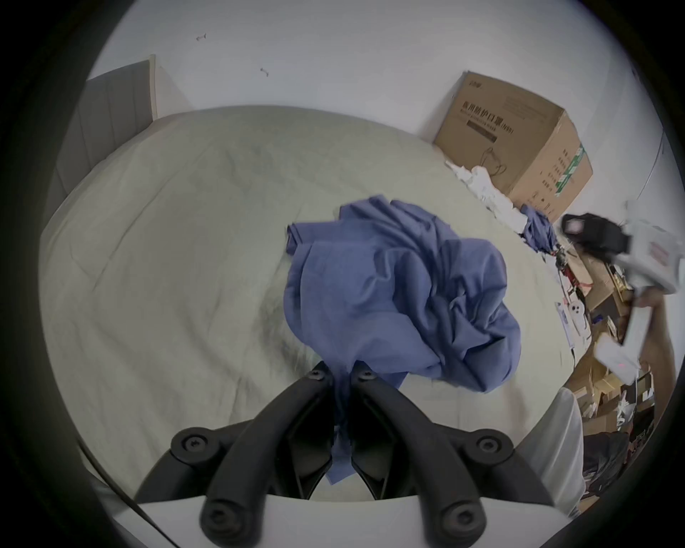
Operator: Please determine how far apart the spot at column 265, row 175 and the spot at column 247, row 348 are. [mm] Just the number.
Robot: 283
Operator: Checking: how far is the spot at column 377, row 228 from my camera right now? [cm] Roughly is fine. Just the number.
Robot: 25
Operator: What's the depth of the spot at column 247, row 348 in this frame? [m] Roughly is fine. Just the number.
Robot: 0.16
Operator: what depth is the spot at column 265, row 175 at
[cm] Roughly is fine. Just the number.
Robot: 31
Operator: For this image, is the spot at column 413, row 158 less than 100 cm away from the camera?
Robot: Yep
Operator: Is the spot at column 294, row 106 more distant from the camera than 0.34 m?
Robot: Yep
